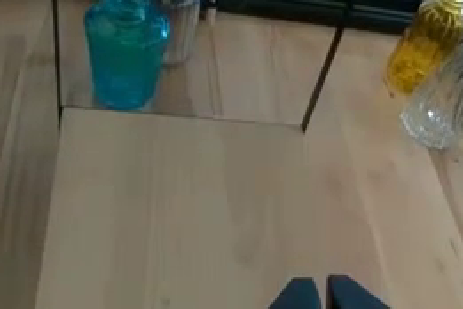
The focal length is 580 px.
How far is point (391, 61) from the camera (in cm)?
66.1
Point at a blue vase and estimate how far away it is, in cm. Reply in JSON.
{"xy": [126, 25], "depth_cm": 47.7}
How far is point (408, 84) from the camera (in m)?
0.644
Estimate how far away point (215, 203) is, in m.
0.429
